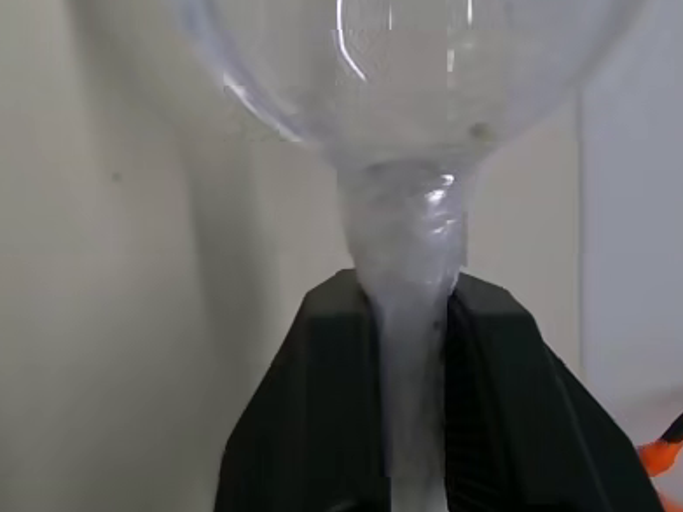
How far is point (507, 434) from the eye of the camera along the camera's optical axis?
0.066 meters

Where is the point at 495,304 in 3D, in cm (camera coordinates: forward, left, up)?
(7.9, -1.7, -0.6)

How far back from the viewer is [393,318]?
0.258ft

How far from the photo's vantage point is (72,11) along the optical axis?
0.092m

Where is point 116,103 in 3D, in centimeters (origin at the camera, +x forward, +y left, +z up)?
(9.8, 3.3, 2.2)

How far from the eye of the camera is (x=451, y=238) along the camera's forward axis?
0.280 ft

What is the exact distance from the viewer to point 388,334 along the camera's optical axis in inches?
3.12

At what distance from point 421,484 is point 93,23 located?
7.6 cm

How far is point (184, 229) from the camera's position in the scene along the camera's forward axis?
109 millimetres

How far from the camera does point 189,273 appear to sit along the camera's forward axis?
0.361ft

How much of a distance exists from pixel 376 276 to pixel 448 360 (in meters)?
0.013

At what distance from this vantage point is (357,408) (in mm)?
68

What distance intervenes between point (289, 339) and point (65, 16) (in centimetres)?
5.4

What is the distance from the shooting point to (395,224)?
0.268 feet

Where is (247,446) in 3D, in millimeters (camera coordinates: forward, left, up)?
(68, 9, -19)

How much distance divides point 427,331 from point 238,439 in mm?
24
